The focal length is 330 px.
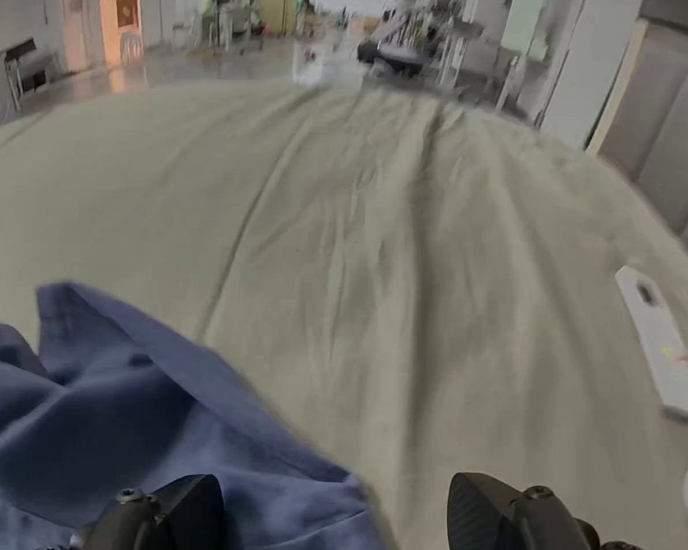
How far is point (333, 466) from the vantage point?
0.101 m

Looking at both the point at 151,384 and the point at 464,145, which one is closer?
the point at 151,384

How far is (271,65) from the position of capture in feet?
8.585

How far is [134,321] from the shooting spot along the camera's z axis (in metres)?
0.129

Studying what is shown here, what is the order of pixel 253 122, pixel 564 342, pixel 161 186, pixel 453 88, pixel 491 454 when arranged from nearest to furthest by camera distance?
pixel 491 454
pixel 564 342
pixel 161 186
pixel 253 122
pixel 453 88

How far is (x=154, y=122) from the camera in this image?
297 millimetres

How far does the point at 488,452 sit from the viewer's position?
10.8 centimetres

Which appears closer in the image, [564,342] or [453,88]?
[564,342]

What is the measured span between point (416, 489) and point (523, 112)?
3328 mm

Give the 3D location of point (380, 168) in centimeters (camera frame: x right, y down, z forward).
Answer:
(2.8, -8.2, 24.3)

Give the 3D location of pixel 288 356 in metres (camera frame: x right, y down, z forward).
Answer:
(-0.023, 0.033, 0.129)

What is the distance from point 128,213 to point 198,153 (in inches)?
3.36

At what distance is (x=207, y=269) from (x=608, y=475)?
0.225 metres

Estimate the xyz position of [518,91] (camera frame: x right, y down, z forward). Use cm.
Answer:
(191.8, -215.0, 301.8)

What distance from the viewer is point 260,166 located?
23.1cm

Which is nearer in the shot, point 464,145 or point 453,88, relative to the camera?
point 464,145

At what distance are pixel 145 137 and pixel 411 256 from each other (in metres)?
0.281

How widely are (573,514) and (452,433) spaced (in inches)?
2.79

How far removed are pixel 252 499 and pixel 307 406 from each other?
0.041m

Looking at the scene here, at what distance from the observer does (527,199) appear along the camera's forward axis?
0.249 meters

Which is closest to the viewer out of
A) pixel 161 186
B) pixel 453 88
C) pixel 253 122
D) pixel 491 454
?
pixel 491 454

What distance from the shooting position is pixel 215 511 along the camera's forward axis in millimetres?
83

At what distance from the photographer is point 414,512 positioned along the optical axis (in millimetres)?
91
